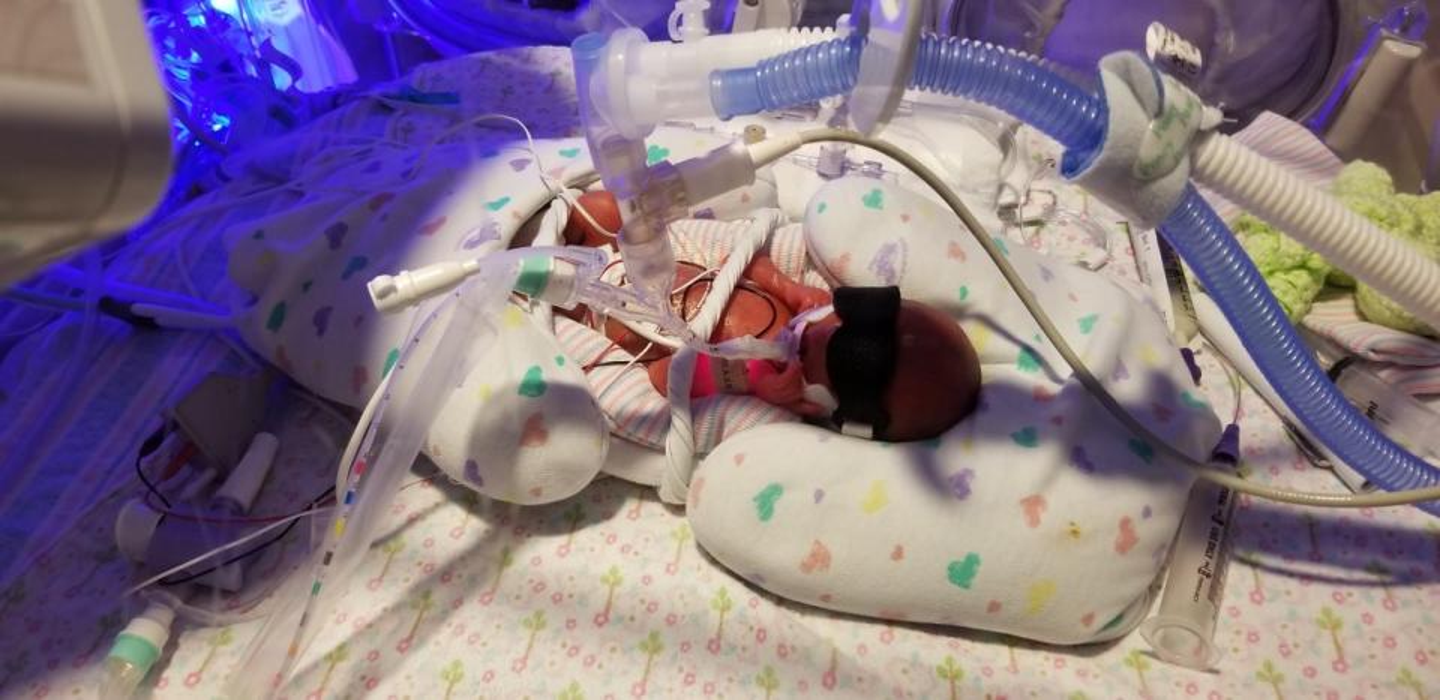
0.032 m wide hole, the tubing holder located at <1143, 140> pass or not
No
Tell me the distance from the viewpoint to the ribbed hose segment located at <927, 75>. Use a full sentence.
From the lens, the ribbed hose segment located at <927, 75> is about 34 cm away.
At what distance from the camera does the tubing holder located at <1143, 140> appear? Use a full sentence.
In this image, the depth of the tubing holder located at <1143, 140> is roughly 34 cm.
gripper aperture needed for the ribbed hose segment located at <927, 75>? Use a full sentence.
The span of the ribbed hose segment located at <927, 75> from edge to edge is 2 cm.
